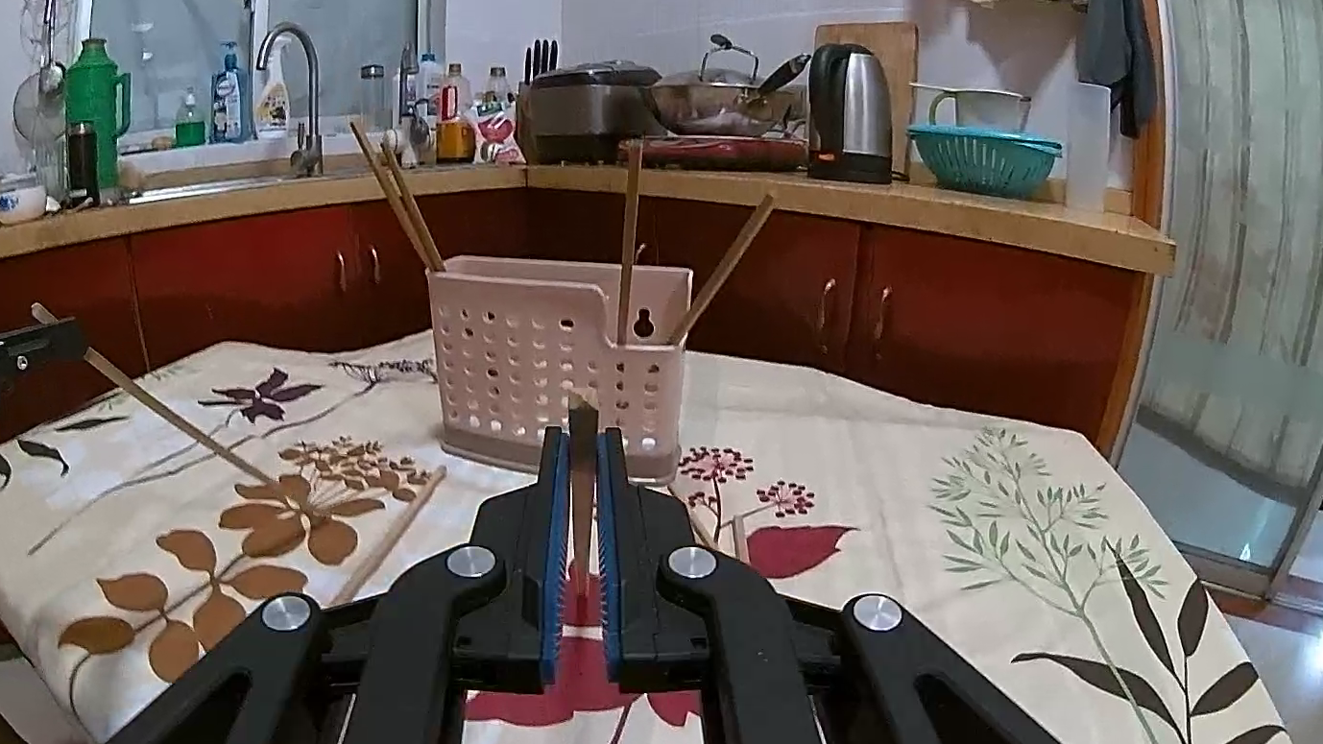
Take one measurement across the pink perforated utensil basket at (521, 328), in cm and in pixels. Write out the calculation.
Actual span ≈ 18.0 cm
Edges: (436, 360), (682, 375)
Span in the image = sqrt((682 - 436)^2 + (375 - 360)^2) = 246 px
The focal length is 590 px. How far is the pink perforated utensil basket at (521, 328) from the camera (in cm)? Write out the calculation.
Depth = focal length * actual span / span in the image = 590 * 18.0 / 246 = 43.2 cm
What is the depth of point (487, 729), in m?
0.207
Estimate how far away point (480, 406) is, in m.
0.431
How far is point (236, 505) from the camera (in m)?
0.355
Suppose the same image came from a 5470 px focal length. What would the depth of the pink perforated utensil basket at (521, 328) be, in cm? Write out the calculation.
Depth = focal length * actual span / span in the image = 5470 * 18.0 / 246 = 400.2 cm
